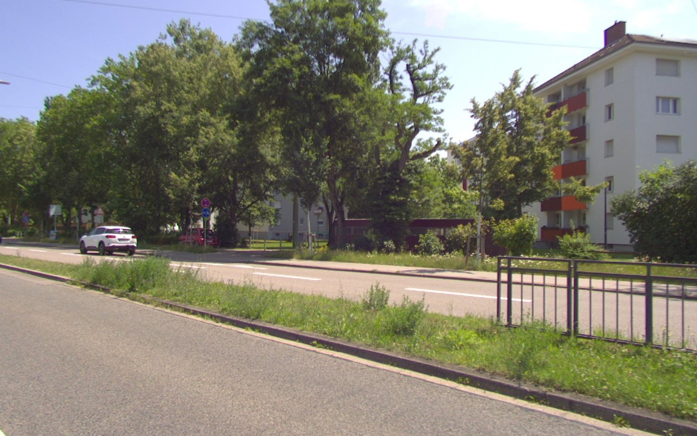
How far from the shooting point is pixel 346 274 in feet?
51.9

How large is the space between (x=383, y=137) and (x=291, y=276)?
1401 centimetres

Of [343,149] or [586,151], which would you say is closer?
[343,149]

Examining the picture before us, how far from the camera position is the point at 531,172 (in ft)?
92.3

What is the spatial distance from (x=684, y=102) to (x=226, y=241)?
115ft

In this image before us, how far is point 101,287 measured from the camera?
10.1 meters

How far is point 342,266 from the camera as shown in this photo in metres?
18.4

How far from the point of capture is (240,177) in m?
32.1

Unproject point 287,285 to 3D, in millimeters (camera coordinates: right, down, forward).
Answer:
(-1555, 1656, 11505)

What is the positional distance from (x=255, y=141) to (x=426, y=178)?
13330 millimetres

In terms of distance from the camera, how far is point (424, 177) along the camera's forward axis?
27.5 meters

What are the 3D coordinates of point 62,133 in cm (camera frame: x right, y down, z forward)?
(-3394, -975, 5323)

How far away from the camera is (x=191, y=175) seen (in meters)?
30.4

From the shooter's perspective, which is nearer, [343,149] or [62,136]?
[343,149]

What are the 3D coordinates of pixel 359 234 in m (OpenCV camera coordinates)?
(0.73, 1.14, 31.96)

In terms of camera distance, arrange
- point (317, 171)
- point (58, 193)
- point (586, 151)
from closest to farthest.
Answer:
point (317, 171), point (586, 151), point (58, 193)

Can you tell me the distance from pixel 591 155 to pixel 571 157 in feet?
10.4

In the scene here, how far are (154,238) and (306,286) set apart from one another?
34393 millimetres

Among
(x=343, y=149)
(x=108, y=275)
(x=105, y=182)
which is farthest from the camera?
(x=105, y=182)

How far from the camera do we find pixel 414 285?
40.3ft

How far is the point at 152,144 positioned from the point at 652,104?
37532 mm

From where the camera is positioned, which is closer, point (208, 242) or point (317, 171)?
point (317, 171)

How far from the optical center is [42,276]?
12.8 m
